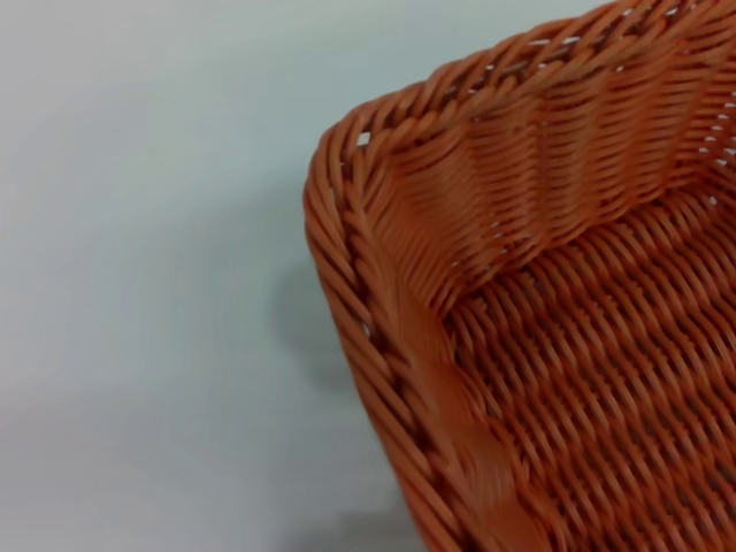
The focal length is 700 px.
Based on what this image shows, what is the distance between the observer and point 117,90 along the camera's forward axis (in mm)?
371

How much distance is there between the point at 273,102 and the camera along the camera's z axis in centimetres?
36.3

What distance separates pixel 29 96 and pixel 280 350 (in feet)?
0.644

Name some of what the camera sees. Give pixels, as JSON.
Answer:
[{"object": "orange basket", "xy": [542, 288]}]

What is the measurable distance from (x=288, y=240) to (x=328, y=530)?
0.433 feet

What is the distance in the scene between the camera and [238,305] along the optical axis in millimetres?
323

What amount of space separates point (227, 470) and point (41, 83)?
22.8 cm

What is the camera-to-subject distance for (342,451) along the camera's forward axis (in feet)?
1.002

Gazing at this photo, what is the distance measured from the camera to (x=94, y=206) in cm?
34.7

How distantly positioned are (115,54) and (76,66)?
0.021m

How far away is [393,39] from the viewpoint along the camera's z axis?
0.373 metres

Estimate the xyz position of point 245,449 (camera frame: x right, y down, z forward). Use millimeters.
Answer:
(-49, 73, 301)

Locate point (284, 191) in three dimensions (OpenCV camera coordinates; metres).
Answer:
(-0.037, -0.043, 0.345)

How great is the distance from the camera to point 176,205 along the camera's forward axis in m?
0.345

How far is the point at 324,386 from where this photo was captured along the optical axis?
31.2cm
